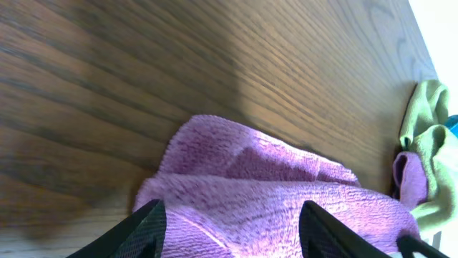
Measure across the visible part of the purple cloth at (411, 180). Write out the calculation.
Real span ≈ 5.4 cm
Endpoints: (394, 181), (427, 180)
Span in pixels = √((427 − 394)² + (181 − 180)²) = 33 px
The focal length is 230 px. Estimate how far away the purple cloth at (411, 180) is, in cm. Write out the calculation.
Depth = focal length × real span ÷ span in pixels = 230 × 5.4 ÷ 33 = 37.6 cm
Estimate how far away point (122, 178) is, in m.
0.109
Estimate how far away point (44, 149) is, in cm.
9.0
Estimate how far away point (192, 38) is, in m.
0.127
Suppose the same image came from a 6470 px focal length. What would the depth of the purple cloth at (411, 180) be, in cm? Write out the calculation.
Depth = focal length × real span ÷ span in pixels = 6470 × 5.4 ÷ 33 = 1058.7 cm
